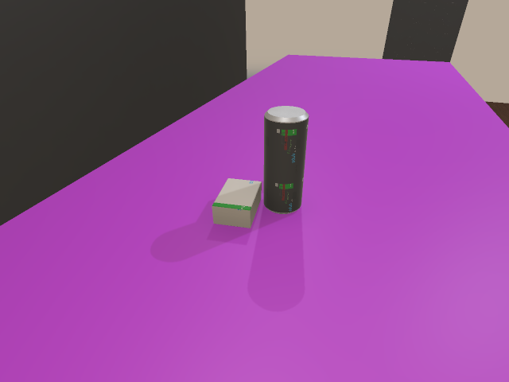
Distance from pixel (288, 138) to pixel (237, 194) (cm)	10.3 cm
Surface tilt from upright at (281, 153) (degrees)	0°
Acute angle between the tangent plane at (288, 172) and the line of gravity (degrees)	0°
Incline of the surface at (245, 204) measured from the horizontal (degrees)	1°
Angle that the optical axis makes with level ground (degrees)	32°
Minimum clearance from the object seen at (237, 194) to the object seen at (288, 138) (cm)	0.6 cm
